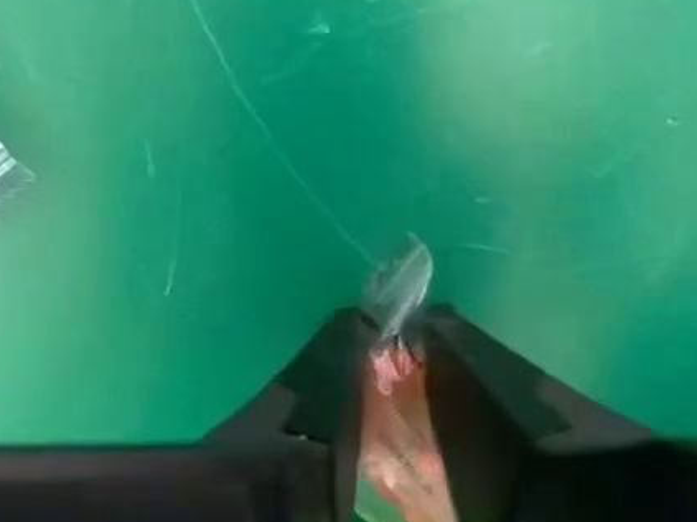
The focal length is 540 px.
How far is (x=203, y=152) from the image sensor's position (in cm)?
7.8

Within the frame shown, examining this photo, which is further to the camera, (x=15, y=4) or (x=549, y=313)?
(x=549, y=313)

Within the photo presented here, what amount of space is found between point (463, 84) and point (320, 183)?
2.5cm

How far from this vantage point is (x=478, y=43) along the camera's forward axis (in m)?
0.073

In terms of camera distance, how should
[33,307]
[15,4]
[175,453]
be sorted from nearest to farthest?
[175,453], [15,4], [33,307]

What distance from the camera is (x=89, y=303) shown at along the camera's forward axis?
0.089 meters

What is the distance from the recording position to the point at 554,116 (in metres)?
0.078

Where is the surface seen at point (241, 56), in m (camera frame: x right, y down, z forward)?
(-0.015, -0.028, 0.073)

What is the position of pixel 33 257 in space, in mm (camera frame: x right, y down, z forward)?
(-51, -1, 85)

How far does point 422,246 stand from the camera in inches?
3.42

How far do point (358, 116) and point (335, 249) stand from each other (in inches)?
0.85

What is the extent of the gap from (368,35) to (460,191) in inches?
1.05

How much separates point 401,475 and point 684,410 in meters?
0.055

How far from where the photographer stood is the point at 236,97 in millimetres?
75

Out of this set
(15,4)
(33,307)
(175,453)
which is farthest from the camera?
(33,307)

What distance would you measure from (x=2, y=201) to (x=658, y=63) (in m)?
0.098

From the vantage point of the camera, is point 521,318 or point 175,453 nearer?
point 175,453

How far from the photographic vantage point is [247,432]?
61mm

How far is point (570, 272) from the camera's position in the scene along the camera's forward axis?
0.090 metres

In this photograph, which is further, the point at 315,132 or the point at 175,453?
the point at 315,132

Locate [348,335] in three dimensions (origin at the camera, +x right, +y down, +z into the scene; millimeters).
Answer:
(0, 12, 90)

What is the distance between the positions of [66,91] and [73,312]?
0.121ft

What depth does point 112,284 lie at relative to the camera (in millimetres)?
88
